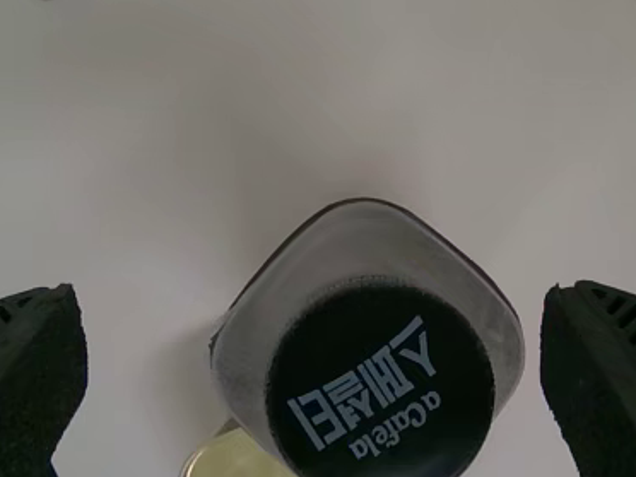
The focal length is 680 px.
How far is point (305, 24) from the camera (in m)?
0.276
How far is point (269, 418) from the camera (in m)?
0.113
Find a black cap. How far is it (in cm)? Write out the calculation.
Location: (382, 378)
Endpoints: (279, 345), (480, 446)
Size in pixels = √((480 − 279)² + (446 − 345)²) = 225 px
True size ≈ 3.7 cm
Depth = focal length × true size / size in pixels = 680 × 3.7 / 225 = 11.2 cm
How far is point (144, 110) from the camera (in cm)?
27.5
